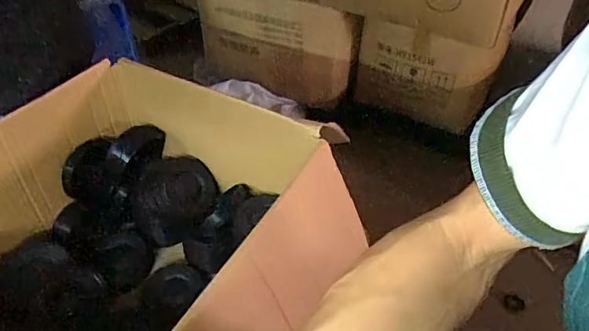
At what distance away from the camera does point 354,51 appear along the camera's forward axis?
5.465 ft

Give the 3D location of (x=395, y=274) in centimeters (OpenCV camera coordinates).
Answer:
(6.8, 7.3, 32.0)

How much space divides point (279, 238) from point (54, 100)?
1.618ft

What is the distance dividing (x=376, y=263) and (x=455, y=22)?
4.513 feet

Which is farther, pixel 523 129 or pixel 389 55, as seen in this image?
pixel 389 55

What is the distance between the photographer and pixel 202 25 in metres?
1.85

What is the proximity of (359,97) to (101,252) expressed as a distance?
114.8cm

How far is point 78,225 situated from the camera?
930mm

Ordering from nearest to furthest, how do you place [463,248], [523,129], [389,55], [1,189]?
[523,129] → [463,248] → [1,189] → [389,55]

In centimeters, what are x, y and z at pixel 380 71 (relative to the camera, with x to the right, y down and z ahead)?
(31.3, -34.2, 172.9)

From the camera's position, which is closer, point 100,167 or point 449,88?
point 100,167

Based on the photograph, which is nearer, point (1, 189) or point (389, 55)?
point (1, 189)

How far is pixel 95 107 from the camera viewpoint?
2.877 feet

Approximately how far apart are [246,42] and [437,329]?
1692 millimetres

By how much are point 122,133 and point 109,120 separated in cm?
3.6

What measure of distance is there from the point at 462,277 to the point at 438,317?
3.4 centimetres

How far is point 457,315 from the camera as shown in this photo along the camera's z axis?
32.8 cm

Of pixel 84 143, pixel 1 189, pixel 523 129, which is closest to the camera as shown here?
pixel 523 129

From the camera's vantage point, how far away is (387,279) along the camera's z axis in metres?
0.32

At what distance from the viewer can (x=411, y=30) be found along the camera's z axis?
1.65 m

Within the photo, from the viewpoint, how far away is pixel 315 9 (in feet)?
5.45

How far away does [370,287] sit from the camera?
31.5 centimetres

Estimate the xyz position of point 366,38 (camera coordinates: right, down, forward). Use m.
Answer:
(0.250, -0.445, 1.654)
